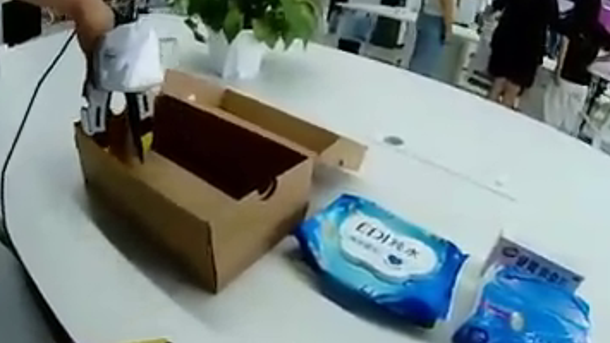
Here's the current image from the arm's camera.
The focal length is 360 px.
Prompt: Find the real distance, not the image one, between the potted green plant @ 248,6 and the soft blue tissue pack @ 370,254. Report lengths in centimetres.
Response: ~64.7 cm

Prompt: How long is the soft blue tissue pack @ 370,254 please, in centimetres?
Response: ~16.9 cm

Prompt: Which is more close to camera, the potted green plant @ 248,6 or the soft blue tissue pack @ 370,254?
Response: The soft blue tissue pack

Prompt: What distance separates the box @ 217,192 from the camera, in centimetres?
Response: ~45.1 cm

